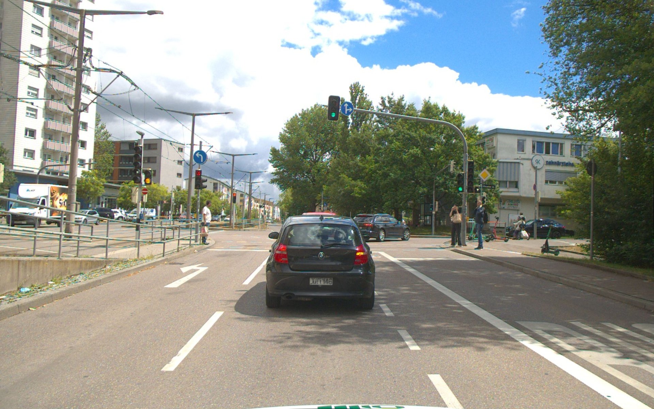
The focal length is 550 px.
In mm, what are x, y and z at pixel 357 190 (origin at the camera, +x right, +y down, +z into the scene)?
(2732, -1098, 59246)

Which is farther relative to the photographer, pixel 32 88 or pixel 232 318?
pixel 32 88

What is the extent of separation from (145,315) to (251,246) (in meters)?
15.0

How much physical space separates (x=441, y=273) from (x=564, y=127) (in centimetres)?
776

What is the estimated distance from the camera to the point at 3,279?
8305 millimetres

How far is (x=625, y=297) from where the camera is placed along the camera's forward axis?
1008 cm

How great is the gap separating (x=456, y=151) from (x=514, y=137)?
811 cm

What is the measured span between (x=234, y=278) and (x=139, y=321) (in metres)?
4.91

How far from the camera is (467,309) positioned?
8.89m

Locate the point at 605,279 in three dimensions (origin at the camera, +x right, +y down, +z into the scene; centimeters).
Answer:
(602, 165, 1211)

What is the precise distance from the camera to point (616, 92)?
38.6 feet

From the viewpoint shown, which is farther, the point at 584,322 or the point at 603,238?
the point at 603,238

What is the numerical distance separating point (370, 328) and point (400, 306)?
186 centimetres

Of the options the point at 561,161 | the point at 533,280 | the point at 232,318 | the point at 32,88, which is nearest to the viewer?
the point at 232,318

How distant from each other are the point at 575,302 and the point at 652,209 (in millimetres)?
7527

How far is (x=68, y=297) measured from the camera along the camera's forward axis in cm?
917

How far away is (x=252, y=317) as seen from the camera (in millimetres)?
7840

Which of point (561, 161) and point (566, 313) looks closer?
point (566, 313)

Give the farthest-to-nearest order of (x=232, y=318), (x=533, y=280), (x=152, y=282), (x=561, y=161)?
(x=561, y=161)
(x=533, y=280)
(x=152, y=282)
(x=232, y=318)

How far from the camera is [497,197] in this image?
2102 inches

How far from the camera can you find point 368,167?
61.4 m

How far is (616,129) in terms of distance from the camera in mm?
10957

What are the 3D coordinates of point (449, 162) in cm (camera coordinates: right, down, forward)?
(1084, -340, 5112)
